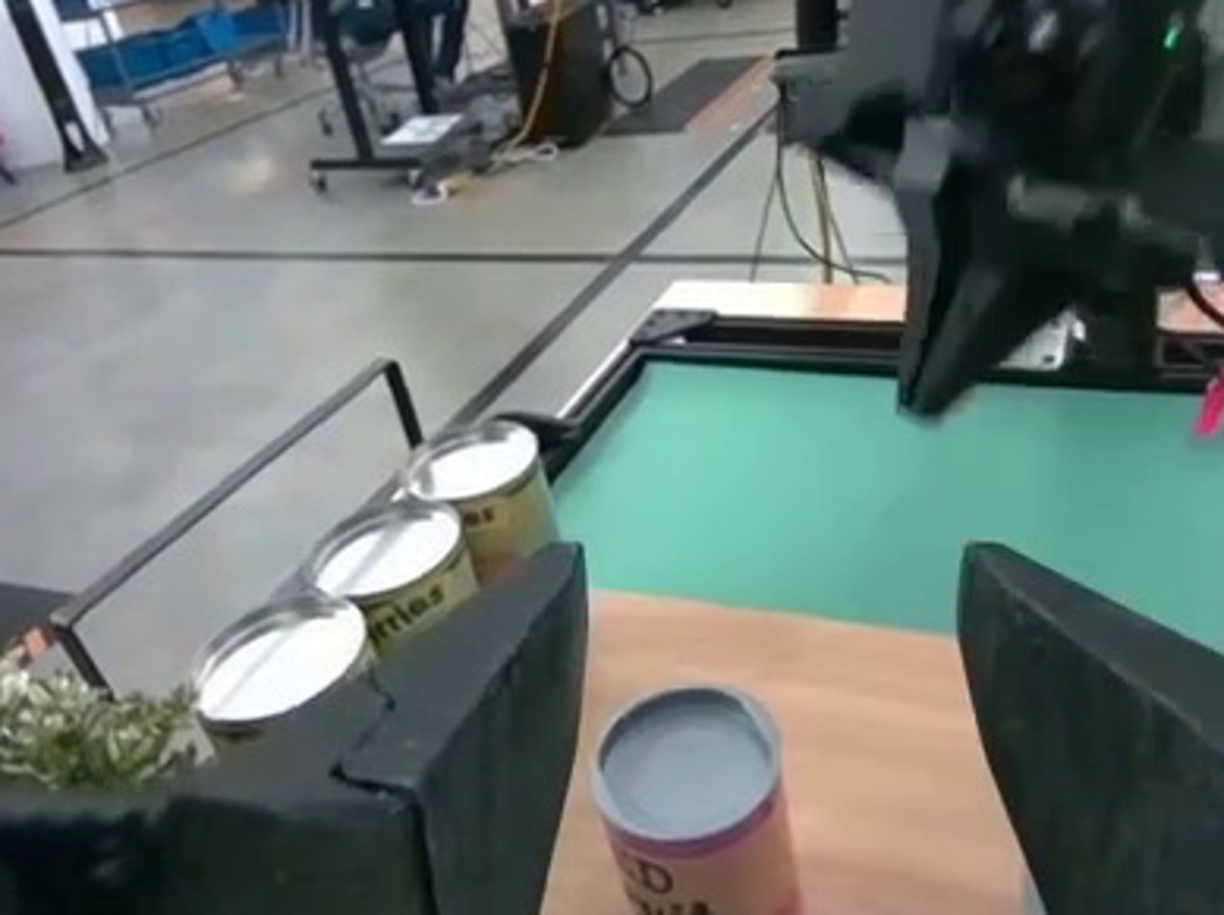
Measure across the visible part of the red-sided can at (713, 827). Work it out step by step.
True size ~ 5.8 cm
Edge pixels: (609, 842), (787, 817)
Size in the image = sqrt((787 - 609)**2 + (842 - 817)**2) = 180 px
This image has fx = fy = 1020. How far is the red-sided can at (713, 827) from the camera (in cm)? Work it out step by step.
Distance from the camera = focal length * true size / size in the image = 1020 * 5.8 / 180 = 32.9 cm
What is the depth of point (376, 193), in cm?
442.8
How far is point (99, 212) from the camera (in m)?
4.857
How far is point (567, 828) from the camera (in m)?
0.418
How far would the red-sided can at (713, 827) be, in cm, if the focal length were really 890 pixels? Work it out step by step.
Distance from the camera = focal length * true size / size in the image = 890 * 5.8 / 180 = 28.7 cm
